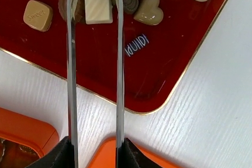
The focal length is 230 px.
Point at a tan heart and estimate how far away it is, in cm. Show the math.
Position in the image: (149, 10)
Opposite edges: (140, 4), (163, 16)
Apparent size = √((163 − 140)² + (16 − 4)²) = 26 px
Actual size ≈ 2.5 cm
Depth = focal length × actual size / apparent size = 230 × 2.5 / 26 = 22.1 cm
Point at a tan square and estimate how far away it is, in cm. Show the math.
Position in the image: (38, 14)
Opposite edges: (33, 29), (42, 2)
Apparent size = √((42 − 33)² + (29 − 2)²) = 28 px
Actual size ≈ 2.7 cm
Depth = focal length × actual size / apparent size = 230 × 2.7 / 28 = 22.2 cm
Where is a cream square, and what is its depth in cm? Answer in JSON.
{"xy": [98, 9], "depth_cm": 21.5}
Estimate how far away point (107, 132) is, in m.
0.271
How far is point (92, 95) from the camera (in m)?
0.258
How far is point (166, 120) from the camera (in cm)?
26.1
